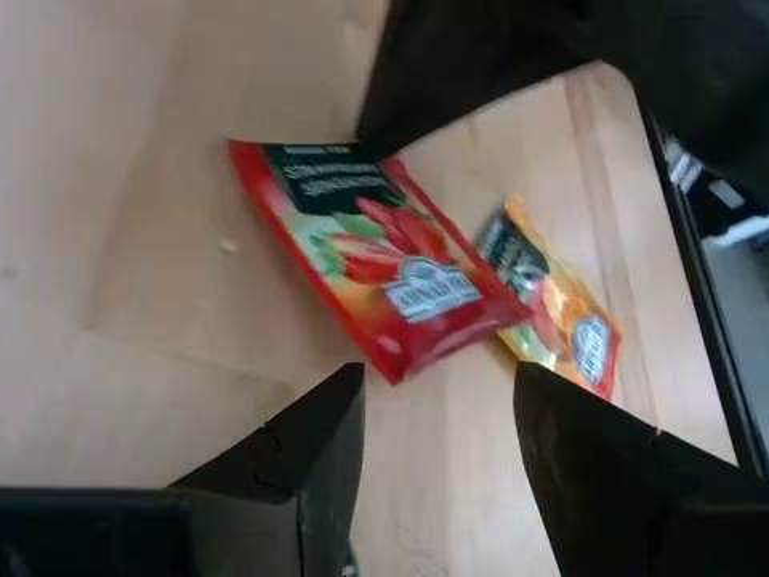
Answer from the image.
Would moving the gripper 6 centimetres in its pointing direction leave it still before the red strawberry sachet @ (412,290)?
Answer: no
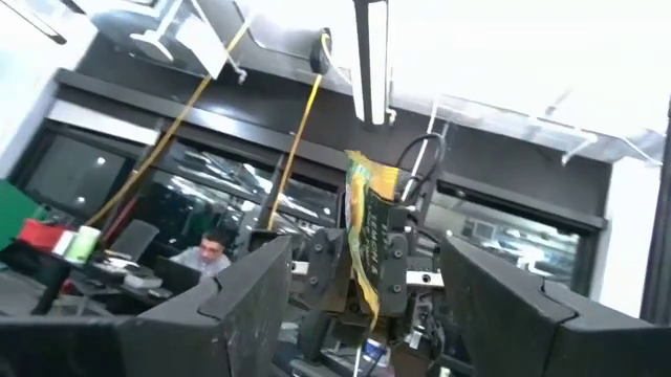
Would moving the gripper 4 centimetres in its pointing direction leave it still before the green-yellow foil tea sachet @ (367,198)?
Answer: yes
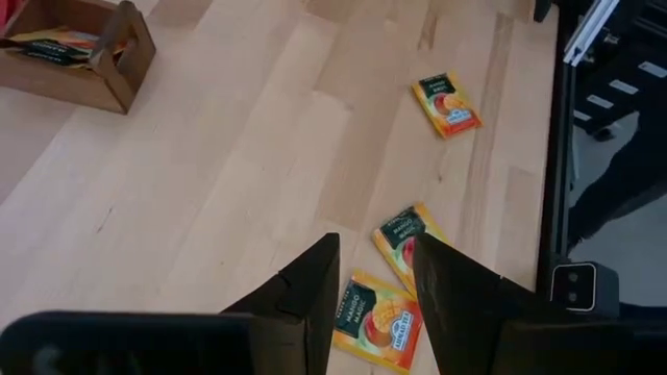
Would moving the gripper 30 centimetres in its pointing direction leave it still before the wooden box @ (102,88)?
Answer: no
